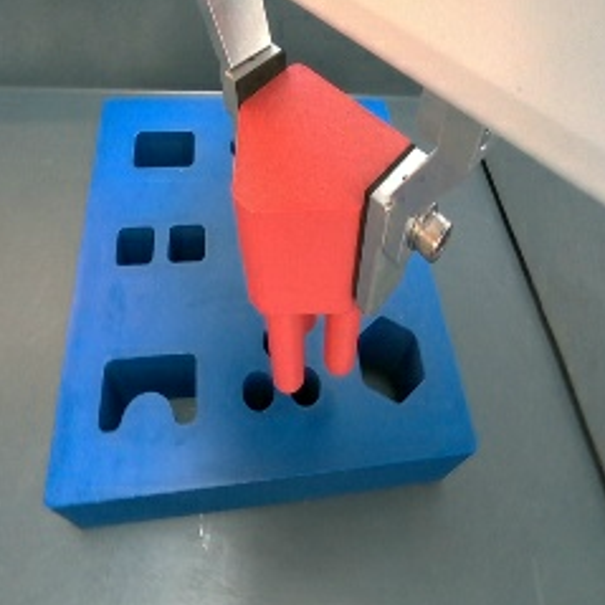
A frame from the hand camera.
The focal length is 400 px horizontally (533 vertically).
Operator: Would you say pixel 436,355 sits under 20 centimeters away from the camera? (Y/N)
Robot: N
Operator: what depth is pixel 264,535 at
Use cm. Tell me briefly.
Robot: That's 23.9 centimeters.
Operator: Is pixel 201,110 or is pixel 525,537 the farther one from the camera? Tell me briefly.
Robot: Pixel 201,110 is more distant.
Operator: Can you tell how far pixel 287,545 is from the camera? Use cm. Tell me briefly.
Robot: The camera is 23.8 centimeters from pixel 287,545.
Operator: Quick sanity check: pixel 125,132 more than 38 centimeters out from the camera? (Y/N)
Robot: N
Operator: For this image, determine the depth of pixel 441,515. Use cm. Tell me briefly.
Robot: Its depth is about 25.6 centimeters.
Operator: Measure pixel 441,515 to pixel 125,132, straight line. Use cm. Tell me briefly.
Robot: The distance is about 30.1 centimeters.
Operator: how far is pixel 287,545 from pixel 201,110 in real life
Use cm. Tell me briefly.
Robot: My estimate is 24.7 centimeters.
